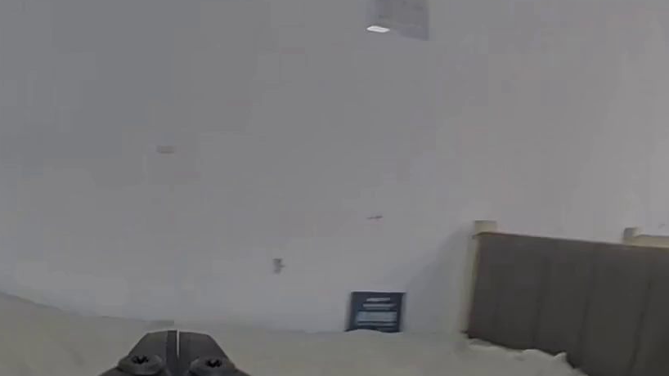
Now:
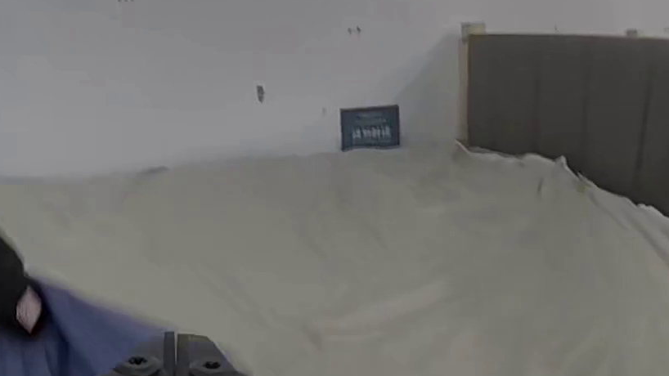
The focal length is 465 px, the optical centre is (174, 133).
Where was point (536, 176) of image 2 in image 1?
[535, 368]
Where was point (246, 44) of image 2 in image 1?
[273, 217]
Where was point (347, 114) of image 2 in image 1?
[356, 296]
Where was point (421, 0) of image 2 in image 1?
[440, 195]
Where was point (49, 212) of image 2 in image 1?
[63, 347]
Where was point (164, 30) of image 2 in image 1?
[198, 190]
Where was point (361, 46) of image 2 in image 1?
[378, 233]
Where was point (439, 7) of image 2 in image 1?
[455, 203]
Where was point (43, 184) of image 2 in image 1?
[53, 314]
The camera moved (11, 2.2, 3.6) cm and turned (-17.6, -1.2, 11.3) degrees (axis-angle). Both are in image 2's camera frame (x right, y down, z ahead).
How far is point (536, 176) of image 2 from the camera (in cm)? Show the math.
Match in image 1: (535, 368)
Lens distortion: too large to triangulate
Depth by eye ≈ 69.6 cm
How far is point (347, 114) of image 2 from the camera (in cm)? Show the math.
Match in image 1: (356, 296)
Lens distortion: too large to triangulate
Depth by eye ≈ 122.0 cm
